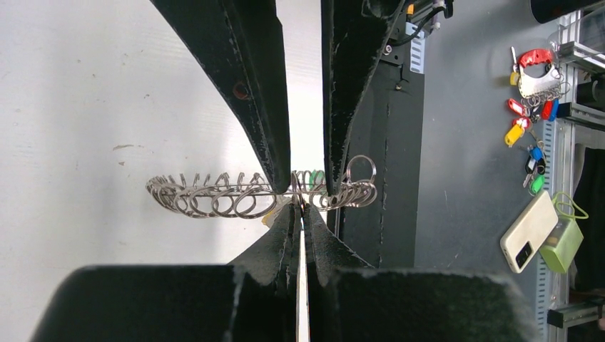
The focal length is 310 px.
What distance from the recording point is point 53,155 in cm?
27.7

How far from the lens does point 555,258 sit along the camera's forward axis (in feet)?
1.96

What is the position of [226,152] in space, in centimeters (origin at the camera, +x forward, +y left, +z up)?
(34.4, 8.8, 2.4)

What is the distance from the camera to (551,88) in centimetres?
61.2

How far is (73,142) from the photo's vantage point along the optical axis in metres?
0.28

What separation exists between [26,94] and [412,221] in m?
0.47

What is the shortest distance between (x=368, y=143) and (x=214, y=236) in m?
0.23

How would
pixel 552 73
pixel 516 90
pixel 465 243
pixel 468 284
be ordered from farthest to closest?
pixel 552 73 → pixel 516 90 → pixel 465 243 → pixel 468 284

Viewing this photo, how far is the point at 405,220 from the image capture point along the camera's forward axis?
1.492 feet

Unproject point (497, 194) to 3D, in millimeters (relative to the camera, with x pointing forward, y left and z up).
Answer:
(551, -343, -37)

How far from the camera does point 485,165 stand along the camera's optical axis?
1.759 feet

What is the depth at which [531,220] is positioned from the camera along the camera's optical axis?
0.58 metres

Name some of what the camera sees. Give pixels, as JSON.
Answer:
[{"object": "keyring", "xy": [214, 196]}]

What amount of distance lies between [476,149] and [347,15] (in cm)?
53.5

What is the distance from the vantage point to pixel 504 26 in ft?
1.83

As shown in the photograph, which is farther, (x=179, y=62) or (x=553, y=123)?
(x=553, y=123)

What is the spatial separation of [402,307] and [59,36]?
36.7 centimetres
